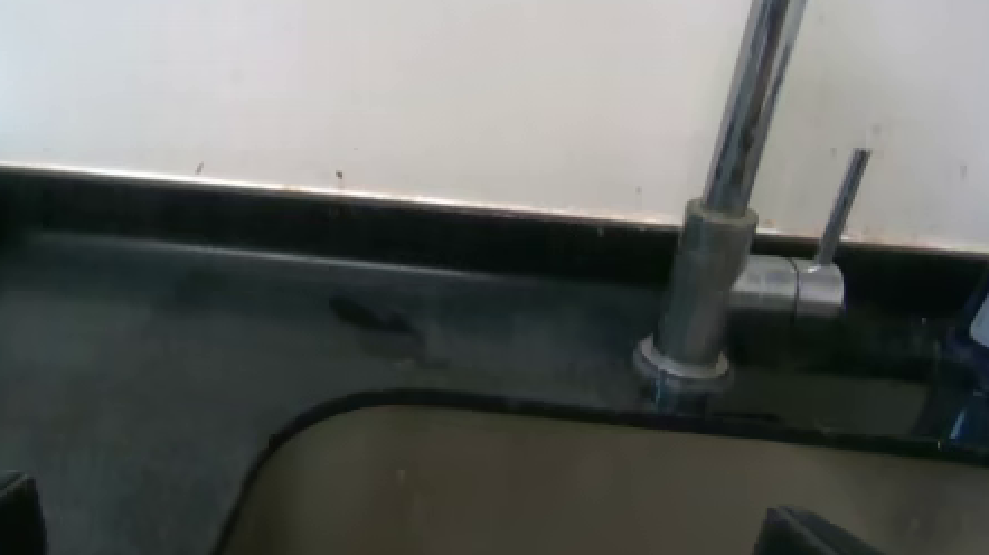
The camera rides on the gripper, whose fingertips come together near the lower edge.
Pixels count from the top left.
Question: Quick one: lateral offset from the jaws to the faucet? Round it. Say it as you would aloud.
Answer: Seventeen centimetres to the right.

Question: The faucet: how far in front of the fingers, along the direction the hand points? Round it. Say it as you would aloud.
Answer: Twenty-seven centimetres.

